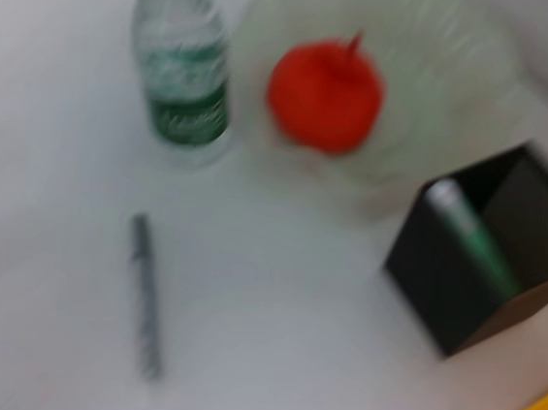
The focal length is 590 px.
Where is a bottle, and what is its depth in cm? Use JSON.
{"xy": [178, 31], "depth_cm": 33.5}
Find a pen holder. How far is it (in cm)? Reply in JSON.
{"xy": [508, 187], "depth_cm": 34.1}
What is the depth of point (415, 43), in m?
0.480
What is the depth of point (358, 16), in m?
0.485
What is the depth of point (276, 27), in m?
0.463
